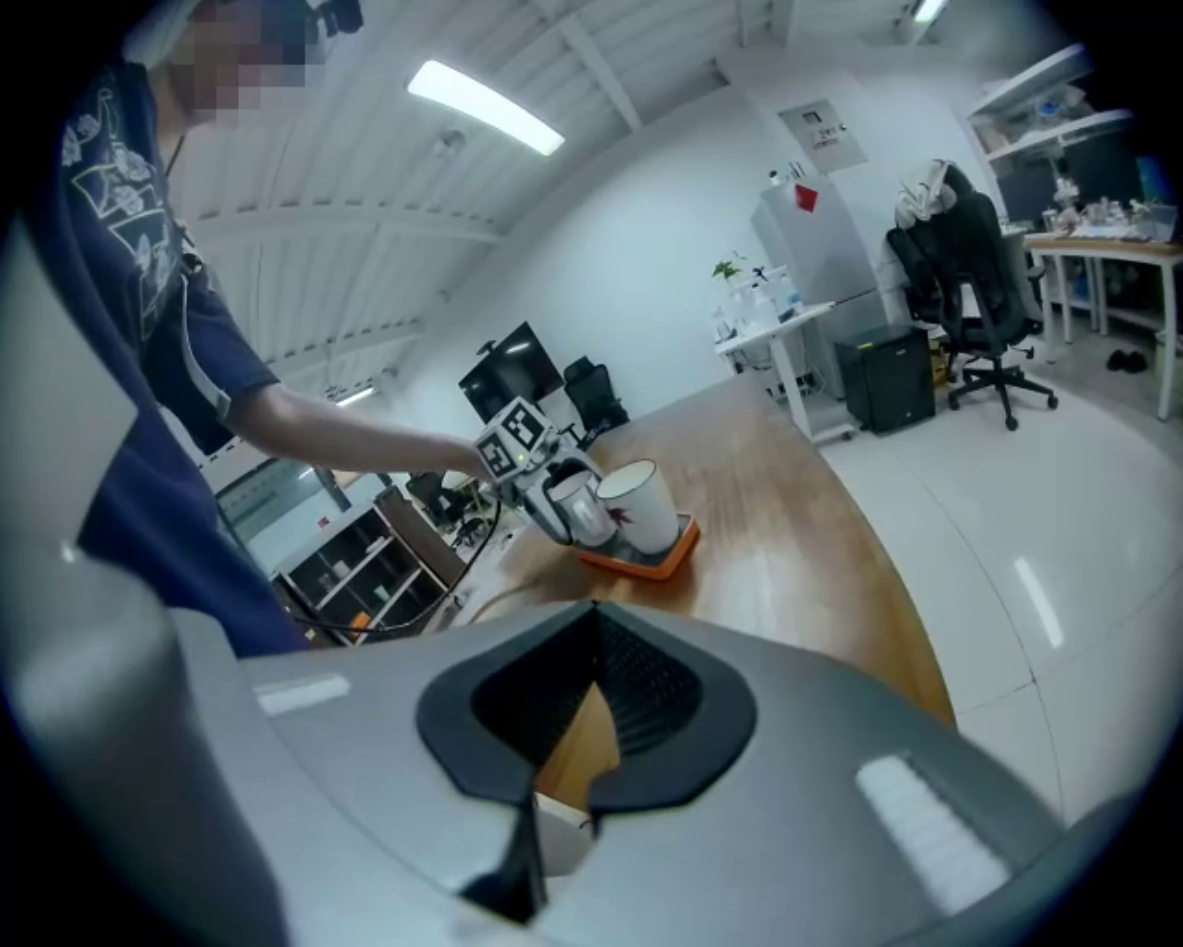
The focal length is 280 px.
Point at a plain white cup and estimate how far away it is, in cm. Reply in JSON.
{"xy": [634, 494], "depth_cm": 26.7}
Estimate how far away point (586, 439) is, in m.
2.685
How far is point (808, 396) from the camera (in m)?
1.914
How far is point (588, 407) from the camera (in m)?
2.812
